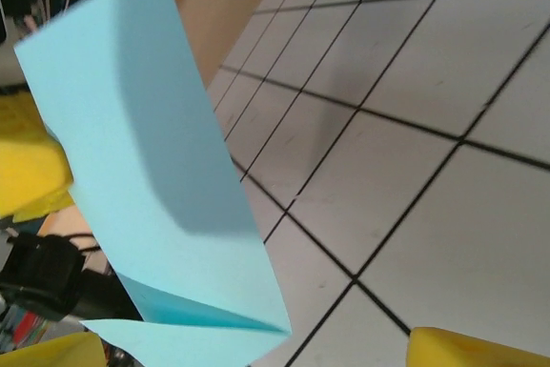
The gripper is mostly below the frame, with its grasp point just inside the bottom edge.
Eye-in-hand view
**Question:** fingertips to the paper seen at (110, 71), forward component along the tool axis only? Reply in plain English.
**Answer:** Projected onto the approach axis, the distance from the fingertips to the paper seen at (110, 71) comes to 30 millimeters.

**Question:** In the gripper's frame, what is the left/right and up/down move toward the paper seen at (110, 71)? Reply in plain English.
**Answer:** To line the gripper up with the paper seen at (110, 71) in its own frame, it should move 35 millimeters left and 62 millimeters up.

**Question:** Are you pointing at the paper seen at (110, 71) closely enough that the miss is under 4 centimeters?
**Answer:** Nope.

